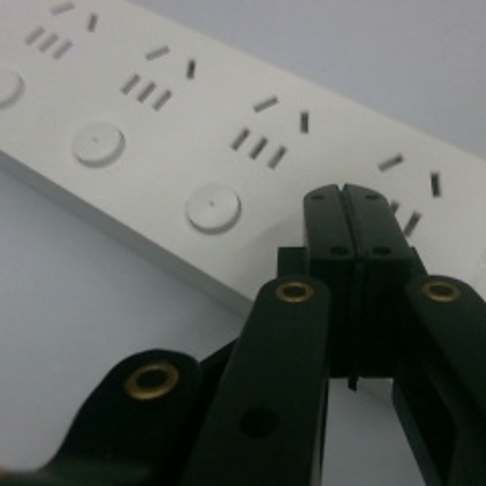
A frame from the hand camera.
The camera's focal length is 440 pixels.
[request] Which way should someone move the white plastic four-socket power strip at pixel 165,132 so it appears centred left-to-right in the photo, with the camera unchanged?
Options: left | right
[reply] right
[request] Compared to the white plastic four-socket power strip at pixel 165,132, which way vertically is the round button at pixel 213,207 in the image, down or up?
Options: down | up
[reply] down
